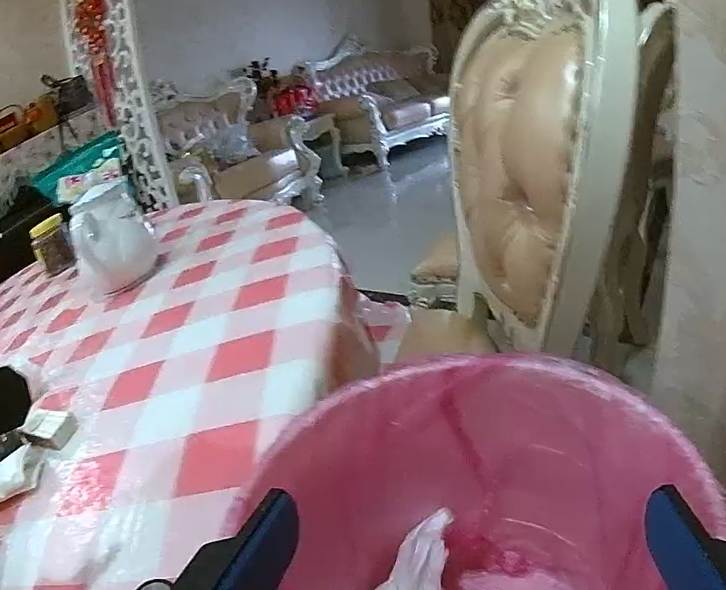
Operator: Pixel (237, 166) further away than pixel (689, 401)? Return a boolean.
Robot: true
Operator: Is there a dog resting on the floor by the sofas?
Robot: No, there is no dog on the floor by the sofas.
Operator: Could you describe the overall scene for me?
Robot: This is a home interior with a dining table under a red and white checked cloth and a tall, tufted chair beside it. A pink, round container fills much of the foreground. Ornate cream-framed sofas stand on a shiny floor in the background.
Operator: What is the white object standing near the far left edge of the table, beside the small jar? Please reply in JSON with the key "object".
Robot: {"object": "white pitcher"}
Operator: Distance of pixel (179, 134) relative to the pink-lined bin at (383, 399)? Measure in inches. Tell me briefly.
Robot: About 134.4in, straight-line.
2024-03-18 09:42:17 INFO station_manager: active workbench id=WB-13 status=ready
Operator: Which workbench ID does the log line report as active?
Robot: The active workbench ID is WB-13.
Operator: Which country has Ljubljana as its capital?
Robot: Slovenia
